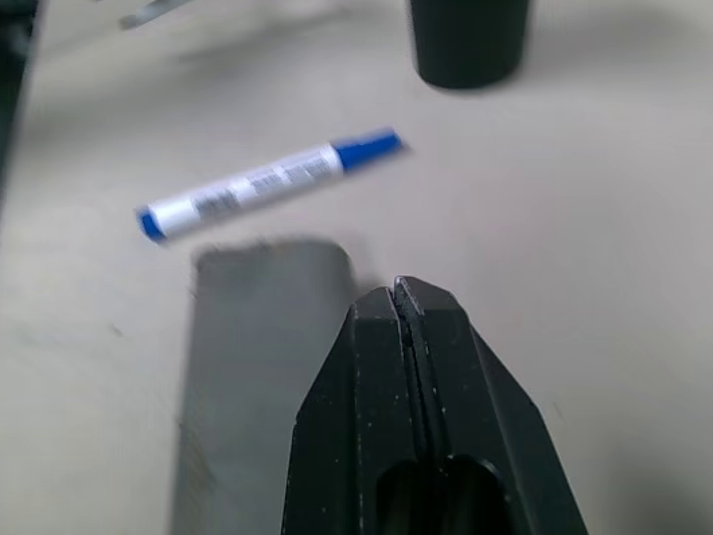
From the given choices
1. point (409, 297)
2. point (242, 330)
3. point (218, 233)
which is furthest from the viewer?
point (218, 233)

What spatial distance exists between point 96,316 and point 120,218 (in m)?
0.059

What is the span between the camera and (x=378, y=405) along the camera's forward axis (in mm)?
64

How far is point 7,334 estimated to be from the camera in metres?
0.214

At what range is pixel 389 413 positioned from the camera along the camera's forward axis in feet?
0.206

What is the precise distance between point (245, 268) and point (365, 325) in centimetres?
11.5

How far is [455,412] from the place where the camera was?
0.062 meters

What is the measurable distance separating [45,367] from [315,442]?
18.2 cm

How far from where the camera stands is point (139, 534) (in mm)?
150

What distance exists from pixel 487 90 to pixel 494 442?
25.1 centimetres

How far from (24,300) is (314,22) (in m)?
0.248

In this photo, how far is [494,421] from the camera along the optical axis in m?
0.062

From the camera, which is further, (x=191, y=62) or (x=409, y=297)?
(x=191, y=62)

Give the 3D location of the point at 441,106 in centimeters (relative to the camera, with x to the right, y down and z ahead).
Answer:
(4.4, -8.3, 27.6)

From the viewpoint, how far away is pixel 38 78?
366 millimetres

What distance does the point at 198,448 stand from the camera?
147mm

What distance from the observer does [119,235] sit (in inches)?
9.68

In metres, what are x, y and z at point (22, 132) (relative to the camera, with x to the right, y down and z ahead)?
(-0.206, -0.084, 0.320)

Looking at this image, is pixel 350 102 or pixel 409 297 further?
pixel 350 102

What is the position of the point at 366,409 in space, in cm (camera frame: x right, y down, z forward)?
(0.1, 1.7, 6.3)

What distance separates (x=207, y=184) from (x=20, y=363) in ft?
0.371

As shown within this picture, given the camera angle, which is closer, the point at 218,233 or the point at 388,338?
the point at 388,338

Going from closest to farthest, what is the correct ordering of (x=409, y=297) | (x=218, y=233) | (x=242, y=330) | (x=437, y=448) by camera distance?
(x=437, y=448), (x=409, y=297), (x=242, y=330), (x=218, y=233)
